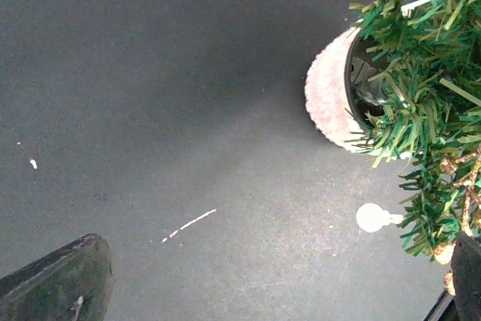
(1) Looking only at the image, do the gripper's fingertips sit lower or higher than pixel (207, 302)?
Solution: higher
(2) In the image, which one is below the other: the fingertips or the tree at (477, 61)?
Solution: the fingertips
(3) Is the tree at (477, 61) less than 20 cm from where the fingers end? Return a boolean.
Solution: true
